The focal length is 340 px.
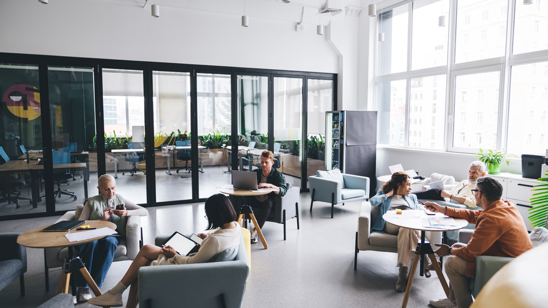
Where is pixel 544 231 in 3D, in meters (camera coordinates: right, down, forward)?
(2.30, 0.66, 2.89)

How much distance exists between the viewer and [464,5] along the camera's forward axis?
6402 millimetres

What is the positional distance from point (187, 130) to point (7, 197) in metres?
3.26

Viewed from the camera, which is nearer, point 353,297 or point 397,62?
point 353,297

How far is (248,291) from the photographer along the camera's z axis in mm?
3439

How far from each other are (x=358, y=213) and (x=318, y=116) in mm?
2797

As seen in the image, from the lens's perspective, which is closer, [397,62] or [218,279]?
[218,279]

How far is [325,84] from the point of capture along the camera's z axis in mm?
8250

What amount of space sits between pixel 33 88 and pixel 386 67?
7.21 m

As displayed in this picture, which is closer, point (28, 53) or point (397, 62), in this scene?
point (28, 53)

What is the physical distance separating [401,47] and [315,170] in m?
3.44

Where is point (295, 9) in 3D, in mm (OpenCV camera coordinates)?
(466, -3169, 7449)

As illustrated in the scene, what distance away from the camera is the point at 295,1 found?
721 cm

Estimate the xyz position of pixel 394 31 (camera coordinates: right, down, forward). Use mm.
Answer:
(2783, -2827, 7863)

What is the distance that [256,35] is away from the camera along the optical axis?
724 centimetres

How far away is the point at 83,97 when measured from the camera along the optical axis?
6.19 m

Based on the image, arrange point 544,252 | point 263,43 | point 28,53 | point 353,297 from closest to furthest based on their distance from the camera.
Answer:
point 544,252 → point 353,297 → point 28,53 → point 263,43

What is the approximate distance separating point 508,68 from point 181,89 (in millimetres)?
5971

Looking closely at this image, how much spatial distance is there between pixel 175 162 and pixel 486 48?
6255 mm

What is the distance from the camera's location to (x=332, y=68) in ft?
26.8

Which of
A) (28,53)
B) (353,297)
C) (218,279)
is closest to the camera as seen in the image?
(218,279)

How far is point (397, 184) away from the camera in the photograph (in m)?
4.00

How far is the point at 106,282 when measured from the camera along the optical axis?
362cm
